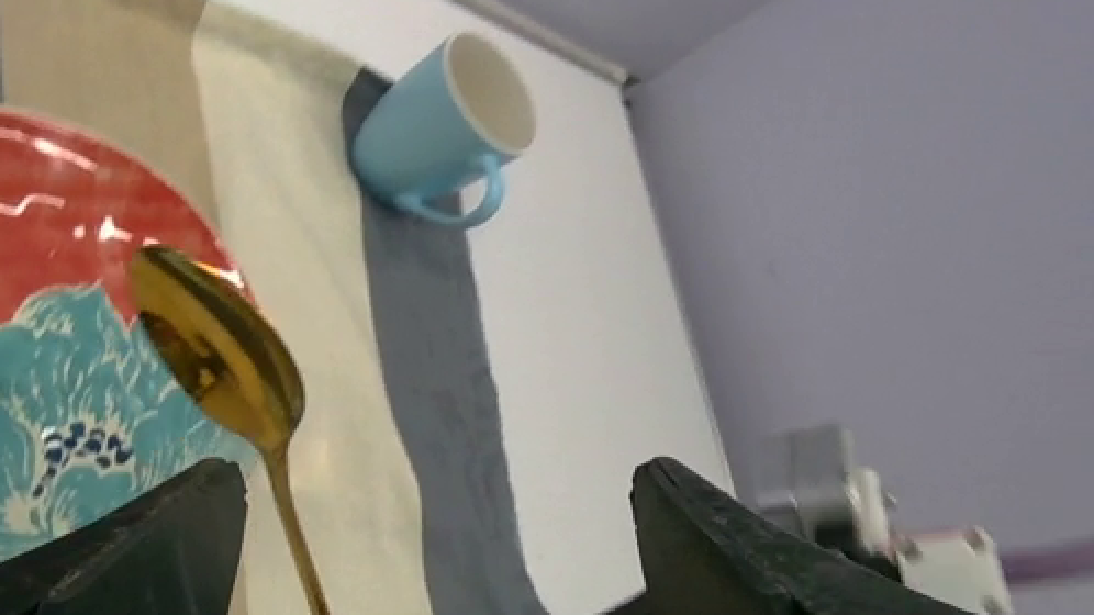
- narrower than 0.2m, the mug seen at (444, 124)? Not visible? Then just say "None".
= yes
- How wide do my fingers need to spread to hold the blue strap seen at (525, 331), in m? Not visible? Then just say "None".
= None
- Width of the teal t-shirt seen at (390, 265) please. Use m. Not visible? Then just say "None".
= None
